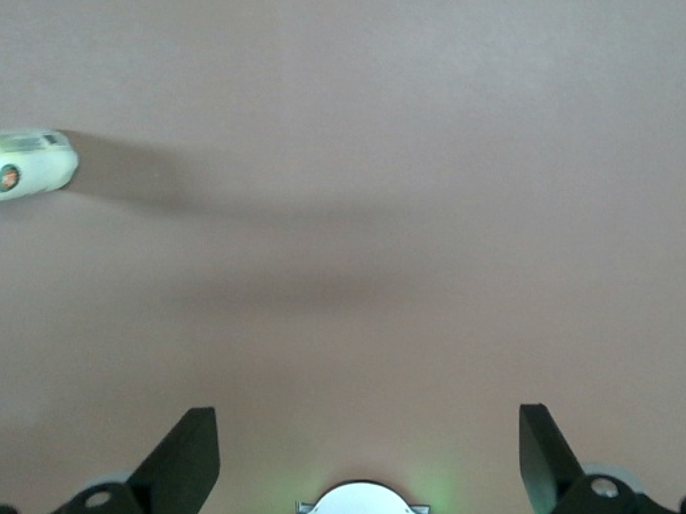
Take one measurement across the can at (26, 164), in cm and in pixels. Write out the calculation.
True span ≈ 7.2 cm
Endpoints: (25, 129), (27, 195)
Span in pixels = √((27 - 25)² + (195 - 129)²) = 66 px
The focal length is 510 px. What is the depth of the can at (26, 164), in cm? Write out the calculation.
Distance from the camera = focal length × true span / span in pixels = 510 × 7.2 / 66 = 55.6 cm
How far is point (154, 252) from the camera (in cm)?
63.5
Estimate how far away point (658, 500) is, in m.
0.713
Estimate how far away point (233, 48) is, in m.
0.583
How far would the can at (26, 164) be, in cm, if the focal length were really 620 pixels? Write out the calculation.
Distance from the camera = focal length × true span / span in pixels = 620 × 7.2 / 66 = 67.6 cm
